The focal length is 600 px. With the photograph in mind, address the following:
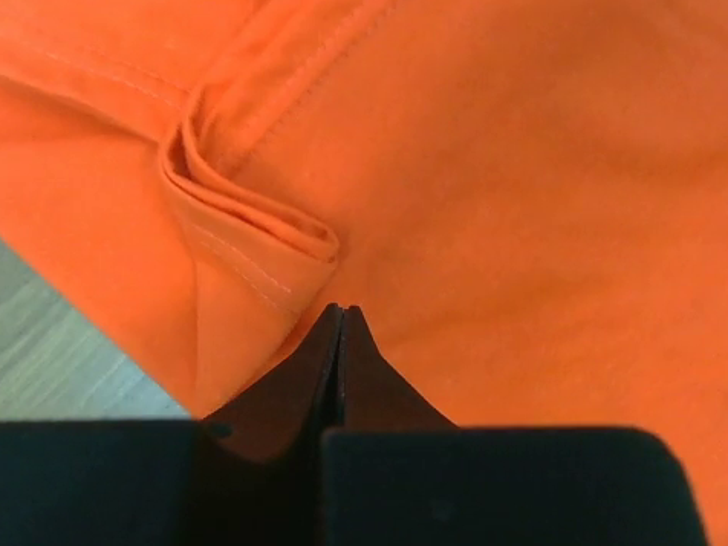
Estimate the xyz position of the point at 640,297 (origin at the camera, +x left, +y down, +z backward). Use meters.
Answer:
(-0.081, 0.007, -0.176)

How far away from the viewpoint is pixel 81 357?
0.633ft

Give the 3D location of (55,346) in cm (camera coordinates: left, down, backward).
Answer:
(9.9, 2.3, -19.2)

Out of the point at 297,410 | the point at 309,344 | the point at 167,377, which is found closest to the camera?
the point at 297,410

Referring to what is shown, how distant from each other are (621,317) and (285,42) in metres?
0.12

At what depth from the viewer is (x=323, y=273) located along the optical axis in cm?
16.1

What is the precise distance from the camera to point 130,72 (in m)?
0.16

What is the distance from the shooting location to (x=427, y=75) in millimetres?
162

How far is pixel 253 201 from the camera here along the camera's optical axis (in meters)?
0.16

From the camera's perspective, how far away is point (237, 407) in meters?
0.09

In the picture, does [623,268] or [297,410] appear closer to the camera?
[297,410]

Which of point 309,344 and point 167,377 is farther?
point 167,377

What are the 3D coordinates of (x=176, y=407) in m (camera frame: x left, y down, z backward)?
(0.060, 0.043, -0.195)

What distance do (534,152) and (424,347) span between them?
65mm

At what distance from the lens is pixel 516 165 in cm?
16.8

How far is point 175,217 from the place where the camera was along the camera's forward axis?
0.17m

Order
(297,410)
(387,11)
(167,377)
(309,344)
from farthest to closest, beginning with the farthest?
(167,377)
(387,11)
(309,344)
(297,410)

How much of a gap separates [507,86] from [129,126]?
10.6cm

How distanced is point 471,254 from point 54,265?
124 mm

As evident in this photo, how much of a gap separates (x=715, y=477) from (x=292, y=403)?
0.498 ft

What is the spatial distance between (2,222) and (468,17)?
14.7cm

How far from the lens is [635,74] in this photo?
0.537ft

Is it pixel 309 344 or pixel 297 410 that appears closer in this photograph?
pixel 297 410
